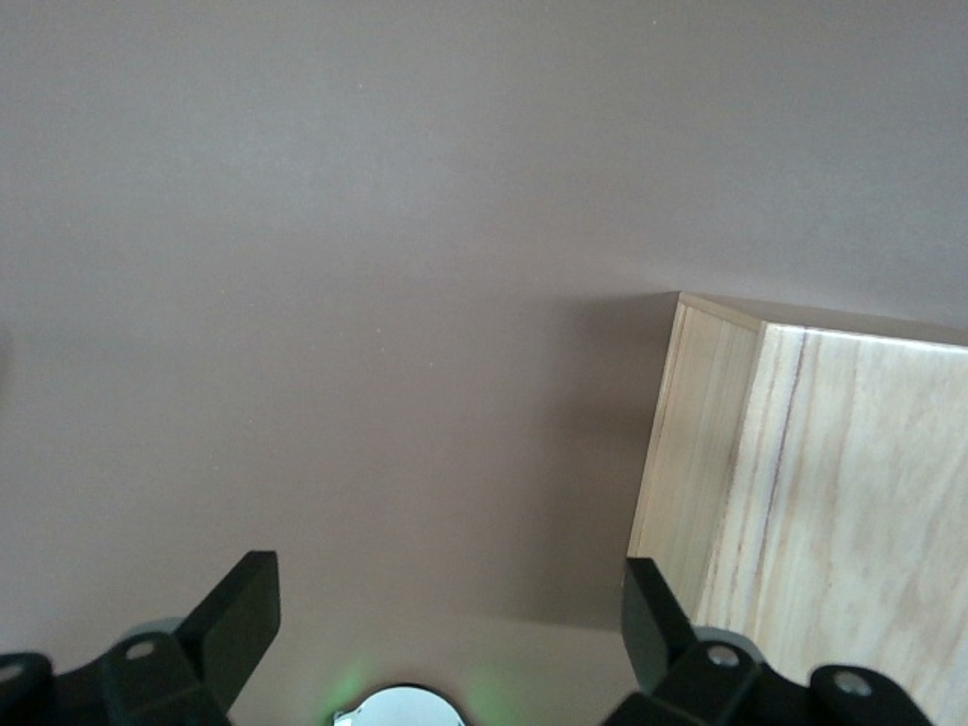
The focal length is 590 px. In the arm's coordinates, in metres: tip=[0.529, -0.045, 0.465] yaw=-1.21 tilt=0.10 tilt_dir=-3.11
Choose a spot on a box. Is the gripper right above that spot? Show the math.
Box: pixel (815, 483)
Spot straight below the gripper: (493, 345)
Error right in the picture ≈ 0.242 m
Error up in the picture ≈ -0.075 m
Picture right, in the arm's axes = (cos(yaw), sin(yaw)) = (cos(-1.21), sin(-1.21)) = (0.353, -0.936)
Picture up, in the arm's axes = (-sin(yaw), cos(yaw)) = (0.936, 0.353)
Move = error right × picture right + error up × picture up = 0.242 × (0.353, -0.936) + (-0.075) × (0.936, 0.353) = (0.015, -0.253) m
Target = tip + move = (0.529, -0.045) + (0.015, -0.253) = (0.544, -0.298) m
Length of the move = √(0.015² + (-0.253)²) = 0.253 m
Lined up (within 0.02 m)? 0.253 ≥ 0.02, so no
